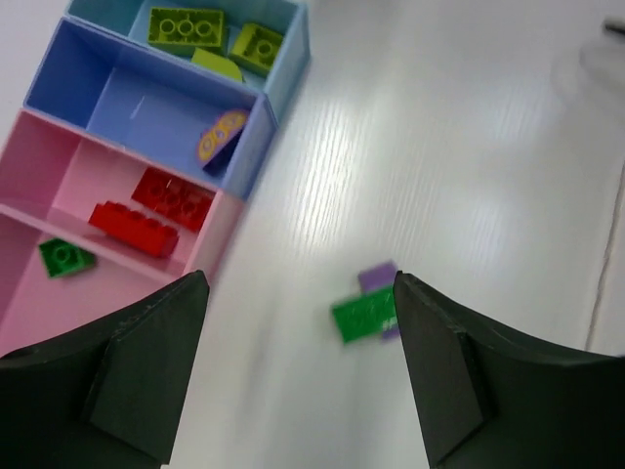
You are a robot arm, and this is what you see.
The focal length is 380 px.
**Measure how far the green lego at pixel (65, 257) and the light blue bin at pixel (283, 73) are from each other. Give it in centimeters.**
around 24.3 cm

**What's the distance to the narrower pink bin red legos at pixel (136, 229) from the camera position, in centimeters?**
around 31.1 cm

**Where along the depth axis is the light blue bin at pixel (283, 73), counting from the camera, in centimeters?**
around 29.3 cm

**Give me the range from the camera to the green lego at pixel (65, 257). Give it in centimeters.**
around 33.0 cm

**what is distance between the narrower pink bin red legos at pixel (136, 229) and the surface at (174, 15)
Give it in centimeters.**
around 18.9 cm

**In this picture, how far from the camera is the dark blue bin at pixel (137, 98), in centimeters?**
around 34.8 cm

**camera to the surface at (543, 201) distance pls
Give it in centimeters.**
around 33.3 cm

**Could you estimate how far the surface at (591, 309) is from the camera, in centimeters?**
around 32.7 cm

